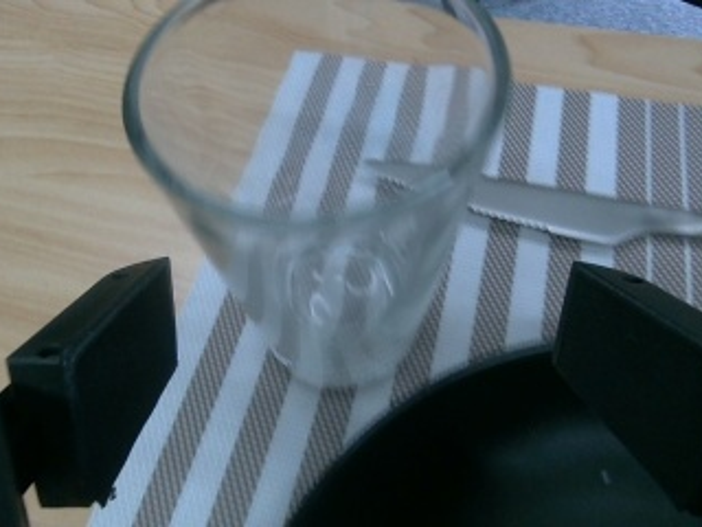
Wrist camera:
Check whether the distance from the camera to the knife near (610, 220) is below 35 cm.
Yes
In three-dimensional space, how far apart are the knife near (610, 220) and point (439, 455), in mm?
Approximately 109 mm
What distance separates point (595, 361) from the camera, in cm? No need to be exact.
Approximately 9 cm
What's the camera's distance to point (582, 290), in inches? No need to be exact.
Approximately 4 in
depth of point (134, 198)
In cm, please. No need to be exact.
Approximately 20 cm
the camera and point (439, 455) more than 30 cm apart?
No
